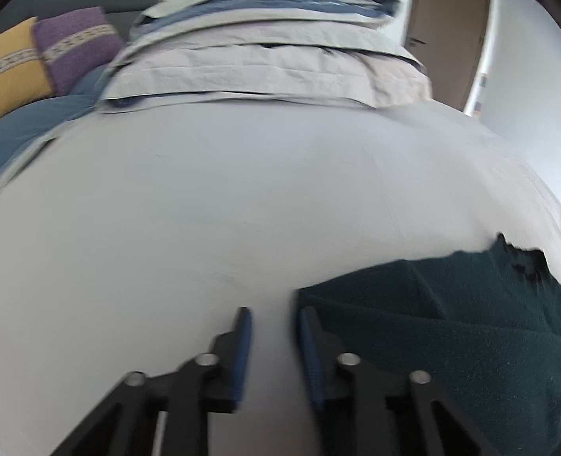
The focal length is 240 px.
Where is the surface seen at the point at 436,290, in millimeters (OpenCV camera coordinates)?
(95, 35, 121)

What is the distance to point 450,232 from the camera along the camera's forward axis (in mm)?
175

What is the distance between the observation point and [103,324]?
9.6 cm

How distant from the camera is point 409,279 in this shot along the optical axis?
0.123 m

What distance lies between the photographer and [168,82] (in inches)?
12.83

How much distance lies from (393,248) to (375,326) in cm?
6.6

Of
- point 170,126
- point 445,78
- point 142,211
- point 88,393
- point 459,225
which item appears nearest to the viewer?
point 88,393

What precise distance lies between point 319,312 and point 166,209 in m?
0.125

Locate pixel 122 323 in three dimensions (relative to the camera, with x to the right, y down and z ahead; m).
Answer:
(-0.083, 0.048, 0.099)

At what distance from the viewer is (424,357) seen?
9.0 cm

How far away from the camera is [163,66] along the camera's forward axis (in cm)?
31.6

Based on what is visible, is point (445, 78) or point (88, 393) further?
point (445, 78)

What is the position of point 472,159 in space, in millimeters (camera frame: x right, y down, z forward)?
(353, -136, 329)

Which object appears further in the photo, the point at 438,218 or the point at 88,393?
the point at 438,218

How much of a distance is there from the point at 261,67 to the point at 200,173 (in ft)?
0.827

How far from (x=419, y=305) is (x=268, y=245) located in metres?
0.095

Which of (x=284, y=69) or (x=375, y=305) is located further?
(x=284, y=69)

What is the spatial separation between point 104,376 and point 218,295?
0.077m

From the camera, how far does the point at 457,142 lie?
0.372m

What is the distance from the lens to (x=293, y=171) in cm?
20.6

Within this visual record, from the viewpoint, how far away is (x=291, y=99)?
0.350 m

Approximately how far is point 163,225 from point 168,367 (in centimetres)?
9.3

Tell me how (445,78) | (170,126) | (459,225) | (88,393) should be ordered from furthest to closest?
(445,78) > (170,126) > (459,225) > (88,393)
